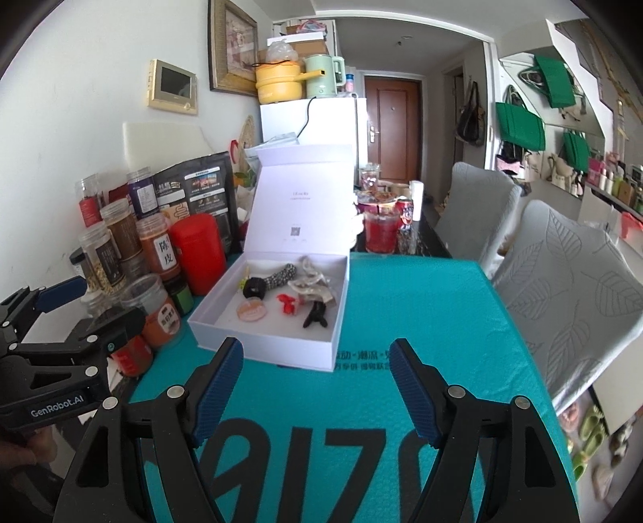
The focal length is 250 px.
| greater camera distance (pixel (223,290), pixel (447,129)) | Pixel (447,129). |
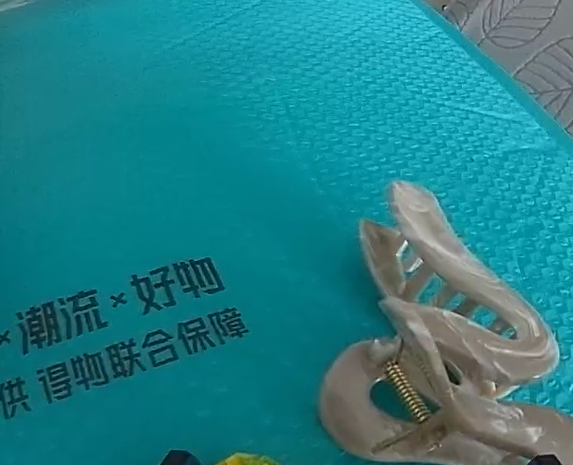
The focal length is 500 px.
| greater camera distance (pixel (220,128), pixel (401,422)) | Pixel (220,128). |
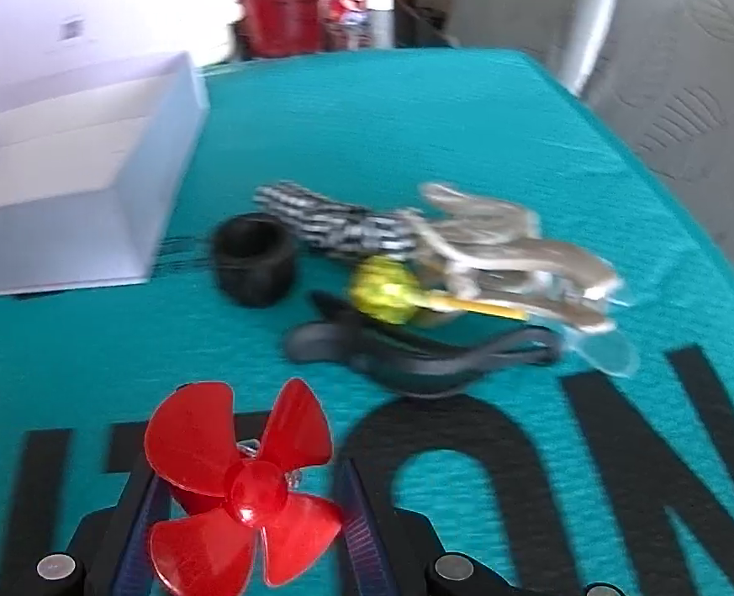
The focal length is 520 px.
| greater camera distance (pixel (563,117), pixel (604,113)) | Pixel (604,113). |
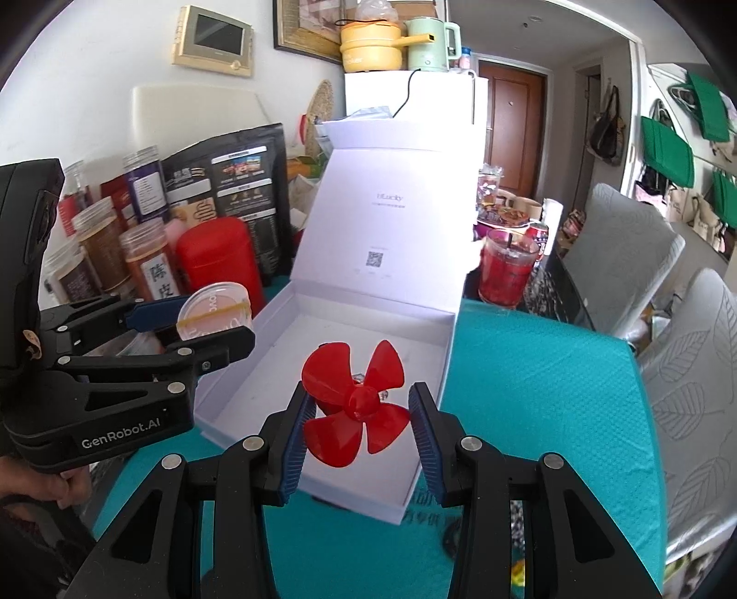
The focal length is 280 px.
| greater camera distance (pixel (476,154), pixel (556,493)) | Pixel (476,154). |
